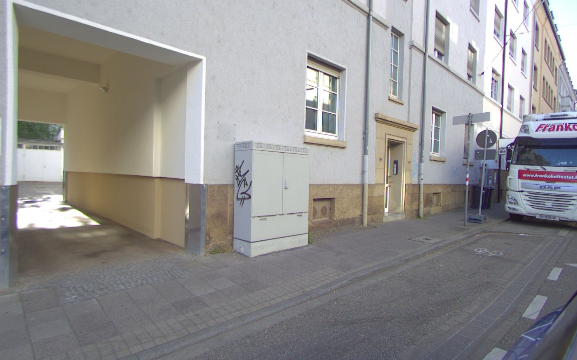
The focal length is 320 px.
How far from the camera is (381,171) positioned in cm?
903

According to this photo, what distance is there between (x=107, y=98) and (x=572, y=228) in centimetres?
1411

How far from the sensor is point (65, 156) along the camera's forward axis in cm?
1221

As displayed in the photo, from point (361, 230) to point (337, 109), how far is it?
291 centimetres

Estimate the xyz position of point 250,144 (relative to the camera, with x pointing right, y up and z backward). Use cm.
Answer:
(-62, 56, -516)

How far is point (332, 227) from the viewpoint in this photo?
747cm

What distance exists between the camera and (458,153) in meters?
13.5

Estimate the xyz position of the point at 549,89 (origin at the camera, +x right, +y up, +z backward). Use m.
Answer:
(25.01, 8.36, -31.05)

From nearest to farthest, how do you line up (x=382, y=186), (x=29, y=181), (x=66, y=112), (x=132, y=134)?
(x=132, y=134), (x=382, y=186), (x=66, y=112), (x=29, y=181)

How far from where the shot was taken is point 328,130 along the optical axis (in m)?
8.31

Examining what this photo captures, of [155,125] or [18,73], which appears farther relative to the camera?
[155,125]

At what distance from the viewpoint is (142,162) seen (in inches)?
258

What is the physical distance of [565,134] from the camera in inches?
403

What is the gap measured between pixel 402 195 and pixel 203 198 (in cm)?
717

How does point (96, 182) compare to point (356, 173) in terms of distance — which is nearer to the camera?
point (356, 173)

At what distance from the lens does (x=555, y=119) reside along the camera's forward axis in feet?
34.6

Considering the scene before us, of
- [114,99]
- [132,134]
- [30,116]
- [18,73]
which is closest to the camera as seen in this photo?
[18,73]

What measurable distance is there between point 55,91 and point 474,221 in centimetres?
1559

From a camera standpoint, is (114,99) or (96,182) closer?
(114,99)

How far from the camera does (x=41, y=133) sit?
101 ft

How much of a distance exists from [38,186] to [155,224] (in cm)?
1706

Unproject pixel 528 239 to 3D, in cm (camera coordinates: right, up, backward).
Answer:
(586, -140, -790)

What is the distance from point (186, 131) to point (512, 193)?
445 inches
